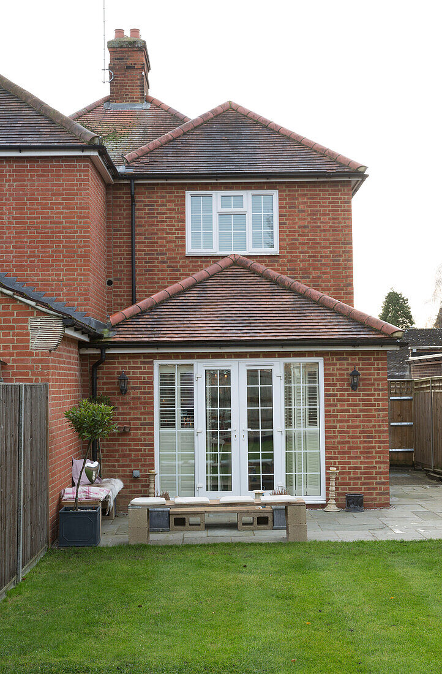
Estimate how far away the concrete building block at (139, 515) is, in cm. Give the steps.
Edges: (138, 505), (138, 525)
Actual span ~ 25.8 cm
Apparent span = 525 - 505 = 20 px
Focal length ~ 620 px
Depth = focal length * actual span / apparent span = 620 * 25.8 / 20 = 799.8 cm
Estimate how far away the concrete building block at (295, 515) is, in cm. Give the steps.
Edges: (285, 514), (306, 514)
Actual span ~ 26.7 cm
Apparent span = 306 - 285 = 21 px
Depth = focal length * actual span / apparent span = 620 * 26.7 / 21 = 788.3 cm
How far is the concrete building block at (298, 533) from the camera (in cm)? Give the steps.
Edges: (286, 532), (307, 532)
Actual span ~ 27.1 cm
Apparent span = 307 - 286 = 21 px
Depth = focal length * actual span / apparent span = 620 * 27.1 / 21 = 800.1 cm
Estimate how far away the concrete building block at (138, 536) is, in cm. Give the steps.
Edges: (128, 535), (149, 535)
Actual span ~ 27.6 cm
Apparent span = 149 - 128 = 21 px
Depth = focal length * actual span / apparent span = 620 * 27.6 / 21 = 814.9 cm
